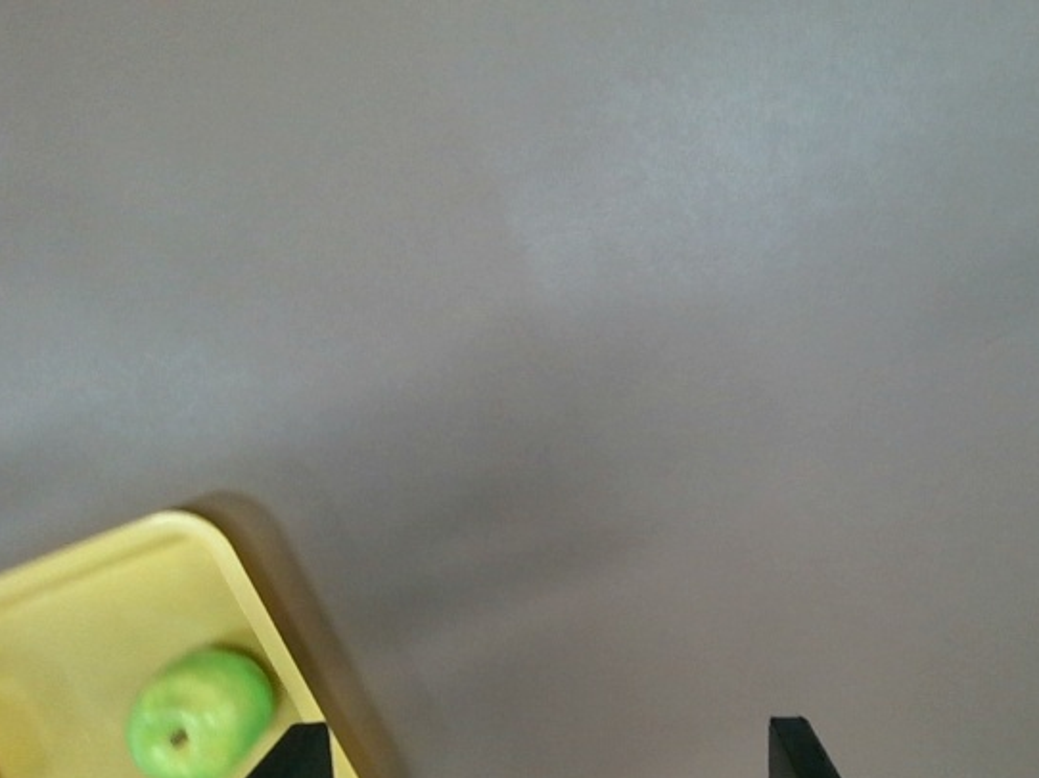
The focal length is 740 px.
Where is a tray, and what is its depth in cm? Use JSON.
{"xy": [69, 623], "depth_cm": 50.2}
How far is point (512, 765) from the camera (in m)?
0.524
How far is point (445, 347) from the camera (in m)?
0.447
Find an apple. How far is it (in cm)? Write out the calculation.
Location: (200, 713)
Opposite edges: (157, 675), (243, 761)
Size in the image = √((243 − 157)² + (761 − 675)²) = 122 px
True size ≈ 7.4 cm
Distance from the camera = focal length × true size ÷ size in the image = 740 × 7.4 ÷ 122 = 44.9 cm
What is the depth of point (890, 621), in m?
0.485
